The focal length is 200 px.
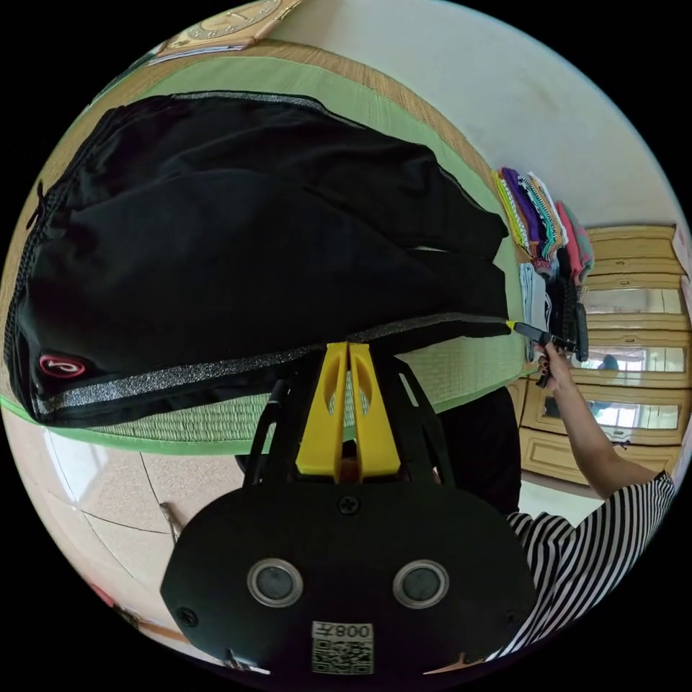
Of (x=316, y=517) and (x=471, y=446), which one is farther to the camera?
(x=471, y=446)

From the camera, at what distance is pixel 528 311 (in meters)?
0.64

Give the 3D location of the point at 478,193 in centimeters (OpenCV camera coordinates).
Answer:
(42.2, -52.0, 45.4)

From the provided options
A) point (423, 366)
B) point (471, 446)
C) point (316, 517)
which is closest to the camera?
point (316, 517)

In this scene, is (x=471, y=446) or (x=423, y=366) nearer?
(x=423, y=366)

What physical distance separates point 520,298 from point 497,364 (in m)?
0.44

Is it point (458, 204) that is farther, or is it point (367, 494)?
point (458, 204)

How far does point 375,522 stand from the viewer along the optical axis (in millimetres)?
43

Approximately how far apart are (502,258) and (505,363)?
14.06 inches

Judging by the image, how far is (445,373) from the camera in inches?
11.79

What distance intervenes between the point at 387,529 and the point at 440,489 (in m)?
0.02

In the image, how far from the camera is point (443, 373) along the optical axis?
0.30 meters

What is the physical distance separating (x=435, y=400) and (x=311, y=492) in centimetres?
27.8

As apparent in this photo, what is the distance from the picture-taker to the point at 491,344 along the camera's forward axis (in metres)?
0.40

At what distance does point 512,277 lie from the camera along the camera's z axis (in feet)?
1.89

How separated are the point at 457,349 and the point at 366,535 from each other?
333mm

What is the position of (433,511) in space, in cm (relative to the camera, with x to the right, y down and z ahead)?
(2.4, 4.4, 4.4)

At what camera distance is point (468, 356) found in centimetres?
34.0

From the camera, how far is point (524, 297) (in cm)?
64.1

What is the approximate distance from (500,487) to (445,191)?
2.163 feet

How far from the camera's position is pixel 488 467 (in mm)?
361

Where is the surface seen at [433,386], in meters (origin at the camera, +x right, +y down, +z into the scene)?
(0.124, 0.048, 0.283)

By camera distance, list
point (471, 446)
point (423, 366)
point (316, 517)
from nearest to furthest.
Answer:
point (316, 517), point (423, 366), point (471, 446)
